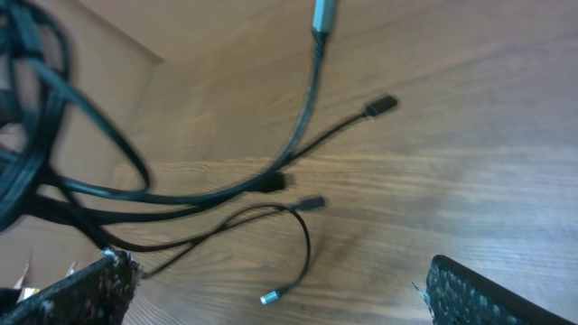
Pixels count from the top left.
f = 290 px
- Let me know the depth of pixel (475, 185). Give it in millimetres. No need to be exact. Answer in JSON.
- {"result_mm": 285}
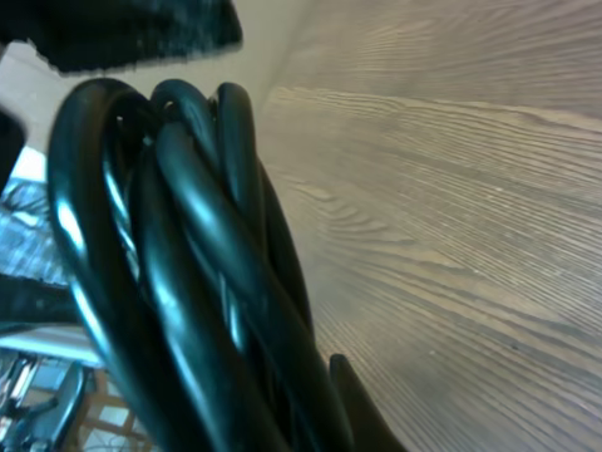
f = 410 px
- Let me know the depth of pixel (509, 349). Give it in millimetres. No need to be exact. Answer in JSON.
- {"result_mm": 312}
